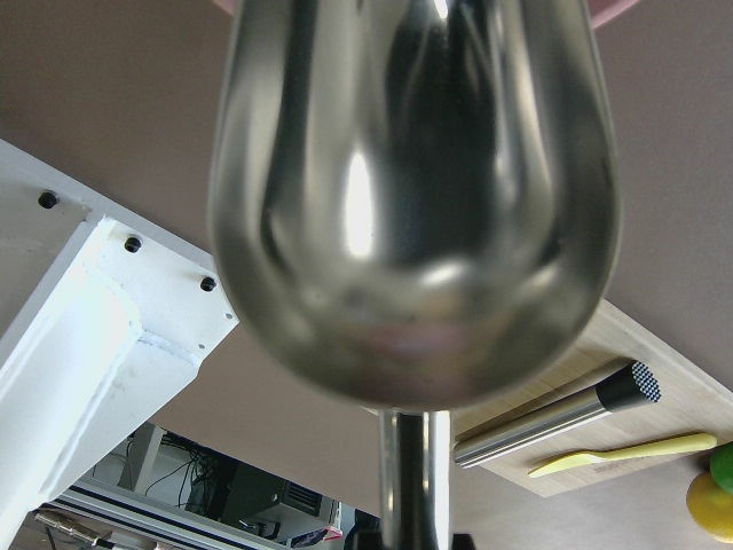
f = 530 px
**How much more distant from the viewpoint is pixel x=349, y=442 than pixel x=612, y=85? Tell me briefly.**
Pixel x=349, y=442 sits 316 mm further back.

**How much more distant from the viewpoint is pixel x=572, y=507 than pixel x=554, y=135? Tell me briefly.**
Pixel x=572, y=507 sits 476 mm further back.

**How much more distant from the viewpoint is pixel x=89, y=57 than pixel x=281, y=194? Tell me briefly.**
Pixel x=89, y=57 sits 160 mm further back.

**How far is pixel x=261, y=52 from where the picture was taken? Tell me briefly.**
142 mm, roughly.

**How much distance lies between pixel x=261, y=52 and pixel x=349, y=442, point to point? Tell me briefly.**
~507 mm

